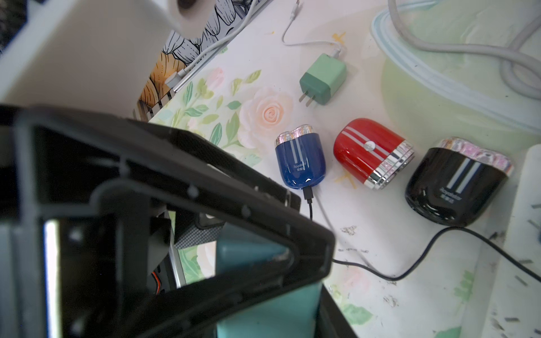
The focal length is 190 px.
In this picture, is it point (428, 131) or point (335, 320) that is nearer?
point (335, 320)

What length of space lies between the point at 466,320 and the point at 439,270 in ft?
0.125

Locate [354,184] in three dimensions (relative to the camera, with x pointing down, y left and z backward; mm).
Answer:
(8, -103, -219)

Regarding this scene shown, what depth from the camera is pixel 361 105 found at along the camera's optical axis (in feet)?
0.769

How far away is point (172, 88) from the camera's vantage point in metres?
0.403

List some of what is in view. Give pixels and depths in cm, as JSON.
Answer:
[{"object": "black shaver", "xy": [456, 187], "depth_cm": 15.8}, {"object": "green adapter", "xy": [321, 79], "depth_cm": 23.5}, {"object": "blue shaver", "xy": [299, 163], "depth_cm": 21.7}, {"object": "red shaver", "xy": [368, 152], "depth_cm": 19.1}]

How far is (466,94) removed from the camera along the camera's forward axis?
195mm

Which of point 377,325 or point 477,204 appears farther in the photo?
point 377,325

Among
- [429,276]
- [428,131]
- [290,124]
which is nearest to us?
[429,276]

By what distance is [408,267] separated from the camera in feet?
0.608

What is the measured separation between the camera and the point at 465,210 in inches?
6.20

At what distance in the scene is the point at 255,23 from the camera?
13.17 inches

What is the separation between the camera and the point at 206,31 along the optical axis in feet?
1.281

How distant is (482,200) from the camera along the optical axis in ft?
0.507

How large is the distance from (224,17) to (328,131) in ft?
1.084

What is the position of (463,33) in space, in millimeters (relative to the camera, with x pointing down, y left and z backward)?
(-146, -216, -206)

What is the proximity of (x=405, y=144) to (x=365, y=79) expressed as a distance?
0.102m

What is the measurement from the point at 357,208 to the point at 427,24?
21.9 cm
